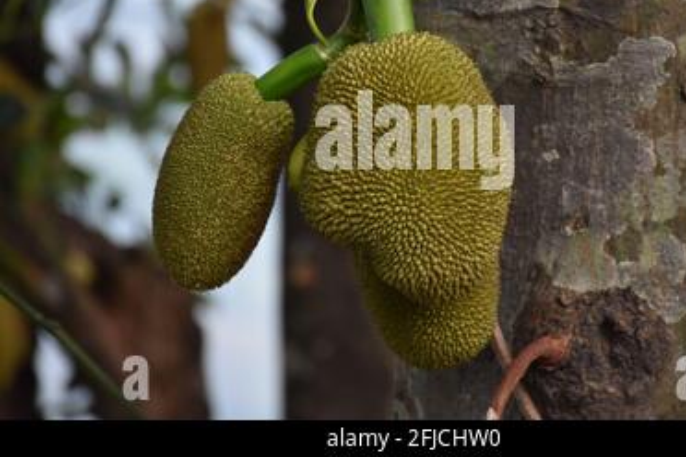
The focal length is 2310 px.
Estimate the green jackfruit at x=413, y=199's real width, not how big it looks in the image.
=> Approximately 0.5 ft.
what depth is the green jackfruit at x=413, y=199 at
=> It's about 5.4 ft away.
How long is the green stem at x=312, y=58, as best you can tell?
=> Approximately 0.3 ft.
